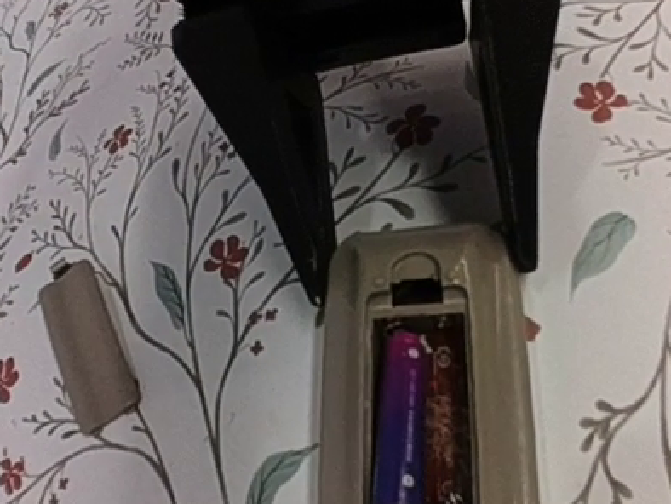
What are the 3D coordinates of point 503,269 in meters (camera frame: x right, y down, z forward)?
(0.040, 0.004, 0.136)

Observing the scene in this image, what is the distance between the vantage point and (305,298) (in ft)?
0.54

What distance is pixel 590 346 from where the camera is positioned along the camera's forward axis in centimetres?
13.6

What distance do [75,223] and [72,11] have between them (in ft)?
0.59

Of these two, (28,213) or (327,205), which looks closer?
(327,205)

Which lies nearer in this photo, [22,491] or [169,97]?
[22,491]

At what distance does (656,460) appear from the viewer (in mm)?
117

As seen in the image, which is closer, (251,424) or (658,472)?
(658,472)

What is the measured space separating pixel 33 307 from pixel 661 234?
21.1 cm

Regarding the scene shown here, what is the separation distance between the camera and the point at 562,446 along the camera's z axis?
0.412 feet

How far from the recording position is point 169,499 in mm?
146

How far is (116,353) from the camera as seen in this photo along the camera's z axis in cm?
17.1

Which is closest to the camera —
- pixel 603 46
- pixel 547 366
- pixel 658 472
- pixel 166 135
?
pixel 658 472

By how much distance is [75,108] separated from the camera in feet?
0.83

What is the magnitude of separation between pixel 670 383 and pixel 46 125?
273mm

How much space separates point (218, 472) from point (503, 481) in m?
0.08

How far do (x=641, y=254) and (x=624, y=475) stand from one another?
0.06m

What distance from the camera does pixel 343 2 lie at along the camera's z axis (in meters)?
0.13

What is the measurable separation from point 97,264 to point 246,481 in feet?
0.32

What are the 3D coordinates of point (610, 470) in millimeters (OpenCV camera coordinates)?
(64, 51, 119)

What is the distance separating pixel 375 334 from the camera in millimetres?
132

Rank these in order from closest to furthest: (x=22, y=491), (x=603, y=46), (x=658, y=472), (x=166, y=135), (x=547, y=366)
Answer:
(x=658, y=472) → (x=547, y=366) → (x=22, y=491) → (x=603, y=46) → (x=166, y=135)

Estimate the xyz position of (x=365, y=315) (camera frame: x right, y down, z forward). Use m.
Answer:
(0.007, 0.015, 0.134)
